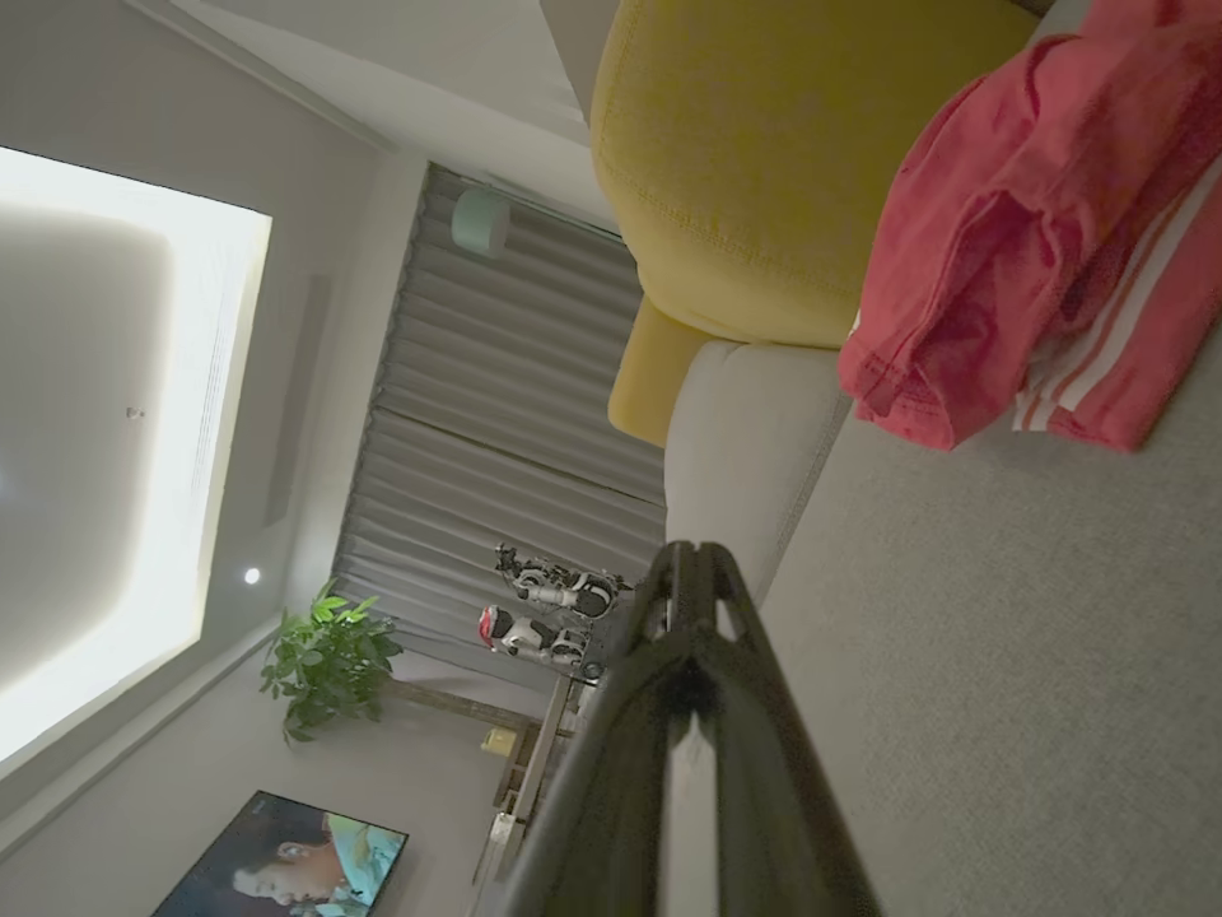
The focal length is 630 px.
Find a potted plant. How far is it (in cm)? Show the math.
Position in the image: (329, 670)
Edges: (305, 741), (349, 604)
Size in pixels = √((349 − 305)² + (741 − 604)²) = 144 px
Physical size ≈ 74.0 cm
Distance = focal length × physical size ÷ size in pixels = 630 × 74.0 ÷ 144 = 323.8 cm
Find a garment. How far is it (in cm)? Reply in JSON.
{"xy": [1099, 182], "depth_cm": 18.0}
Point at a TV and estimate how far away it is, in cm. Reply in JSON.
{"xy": [301, 861], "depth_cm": 256.3}
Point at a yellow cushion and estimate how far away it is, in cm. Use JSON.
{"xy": [663, 371], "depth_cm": 295.3}
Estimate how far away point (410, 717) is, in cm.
363.0
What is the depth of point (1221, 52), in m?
0.164
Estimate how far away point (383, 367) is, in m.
3.754
